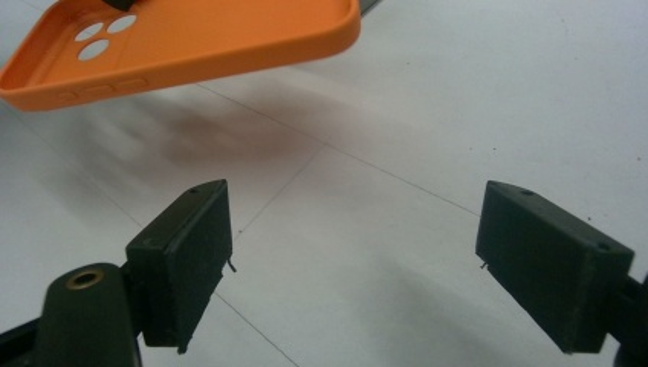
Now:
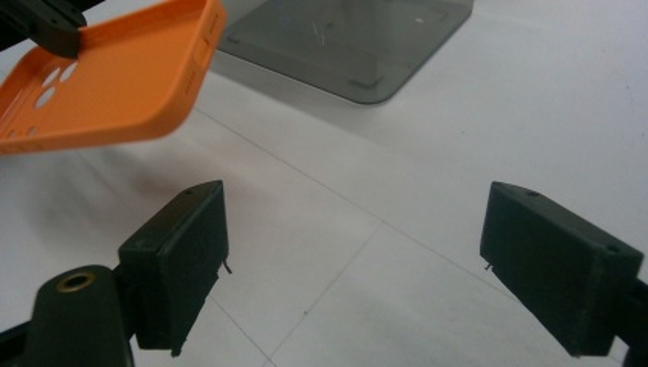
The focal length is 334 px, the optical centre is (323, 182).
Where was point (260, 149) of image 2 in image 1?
[202, 88]
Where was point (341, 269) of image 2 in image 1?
[280, 190]
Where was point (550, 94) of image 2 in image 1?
[493, 28]
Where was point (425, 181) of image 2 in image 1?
[369, 107]
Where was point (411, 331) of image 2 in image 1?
[350, 240]
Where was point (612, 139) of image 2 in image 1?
[548, 64]
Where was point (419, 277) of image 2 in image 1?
[360, 192]
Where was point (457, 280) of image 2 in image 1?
[398, 192]
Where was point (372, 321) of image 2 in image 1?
[309, 235]
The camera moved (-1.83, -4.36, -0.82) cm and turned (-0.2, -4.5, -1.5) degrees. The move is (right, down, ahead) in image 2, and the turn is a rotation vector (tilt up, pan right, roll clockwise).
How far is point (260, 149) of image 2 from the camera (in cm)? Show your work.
Match in image 1: (202, 88)
Lens distortion: small
Corrected for the turn = (202, 88) rotated by (0.2, 4.5, 1.5) degrees = (233, 86)
Shift in y = 86 - 149 = -63 px
Pixels from centre = 86 - 182 = -96 px
Depth = (focal length * move down - pixels from centre * move ahead) / shift = (334 * (-4.36) - (-96) * (-0.82)) / (-63) = (-1456.24 - 78.72) / (-63) = -1534.96 / (-63) = 24.4 cm
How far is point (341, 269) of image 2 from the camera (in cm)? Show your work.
Match in image 1: (280, 190)
Lens distortion: small
Corrected for the turn = (280, 190) rotated by (0.2, 4.5, 1.5) degrees = (306, 188)
Shift in y = 188 - 269 = -81 px
Pixels from centre = 188 - 182 = 6 px
Depth = (focal length * move down - pixels from centre * move ahead) / shift = (334 * (-4.36) - 6 * (-0.82)) / (-81) = (-1456.24 - (-4.92)) / (-81) = -1451.32 / (-81) = 17.9 cm
